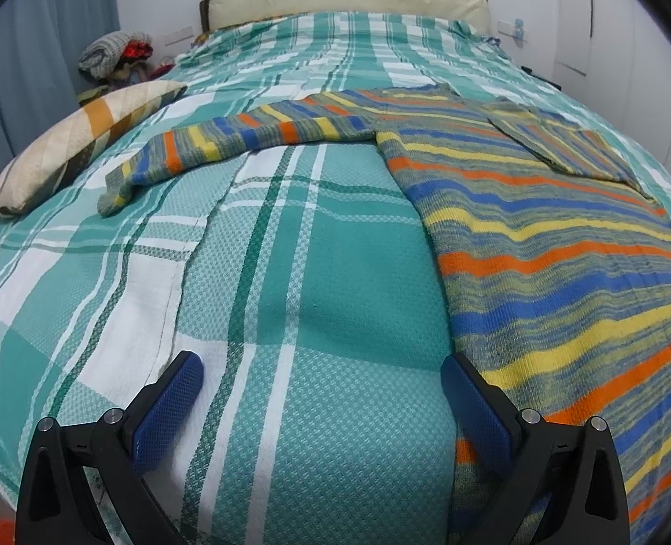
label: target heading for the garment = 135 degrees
Query: Tell me whether the point near (116, 195) is closer to the camera than the surface at (146, 149). Yes or no?
Result: yes
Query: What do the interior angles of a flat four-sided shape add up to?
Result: 360 degrees
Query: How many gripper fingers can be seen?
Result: Two gripper fingers can be seen.
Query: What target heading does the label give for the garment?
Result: 135 degrees
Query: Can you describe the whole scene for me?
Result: A striped long-sleeved knit garment in blue, yellow, orange and grey is laid out on a bed with a green and white checked cover. A striped cushion lies on the left side of the bed, with a pale wall and a blue-grey curtain behind. Two dark gripper fingers with blue pads reach in from the bottom of the picture.
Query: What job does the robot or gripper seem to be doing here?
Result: It seems to be getting ready to fold or handle a striped garment laid out on the bed.
